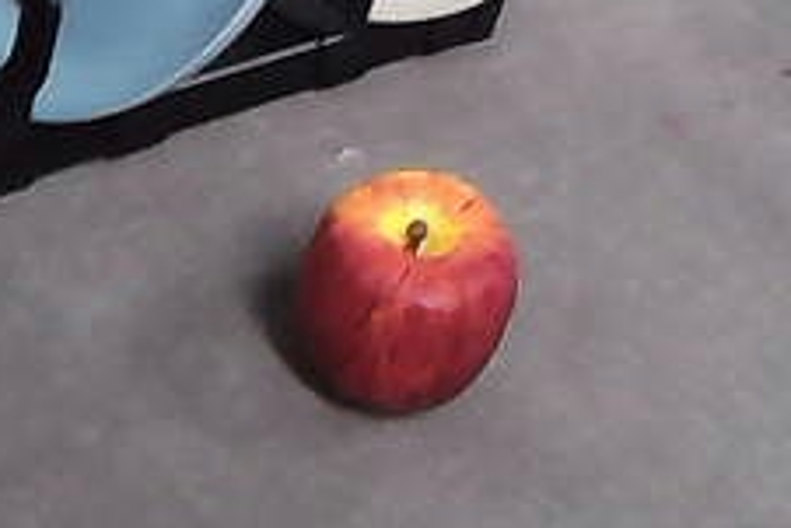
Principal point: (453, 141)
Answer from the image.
Input: Tell me the coordinates of the red apple in the camera's frame of reference, where the axes are x right, y down, z forward, in m.
Output: (-0.012, 0.037, 0.499)
